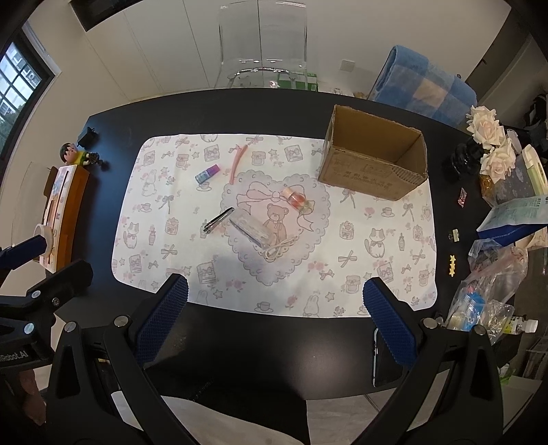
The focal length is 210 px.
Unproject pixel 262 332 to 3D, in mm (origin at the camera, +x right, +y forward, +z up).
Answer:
(-24, 402, -217)

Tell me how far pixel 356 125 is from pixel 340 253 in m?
0.267

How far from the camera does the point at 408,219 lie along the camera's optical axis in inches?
17.24

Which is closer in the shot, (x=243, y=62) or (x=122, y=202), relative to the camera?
(x=122, y=202)

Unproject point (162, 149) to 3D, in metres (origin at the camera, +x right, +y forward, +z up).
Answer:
(-0.285, 0.458, 0.201)

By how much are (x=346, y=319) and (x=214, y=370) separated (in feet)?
1.052

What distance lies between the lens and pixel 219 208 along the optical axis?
438mm

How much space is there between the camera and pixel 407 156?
1.239ft

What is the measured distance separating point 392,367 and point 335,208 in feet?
1.388

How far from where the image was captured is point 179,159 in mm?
454

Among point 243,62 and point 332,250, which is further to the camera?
point 243,62

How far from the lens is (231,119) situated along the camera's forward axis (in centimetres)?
46.7

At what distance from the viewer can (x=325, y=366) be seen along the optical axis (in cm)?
38.9

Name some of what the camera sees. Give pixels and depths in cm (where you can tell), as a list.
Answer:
- clip [219, 220]: 43.2 cm
- open box [373, 154]
- purple tube [206, 174]: 43.2 cm
- small bottle [297, 199]: 42.6 cm
- clear case [250, 230]
- white printed mat [164, 192]: 44.4 cm

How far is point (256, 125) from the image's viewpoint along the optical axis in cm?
46.4

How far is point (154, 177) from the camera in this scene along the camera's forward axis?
44.9 cm

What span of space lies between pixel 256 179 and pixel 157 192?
24.0 cm
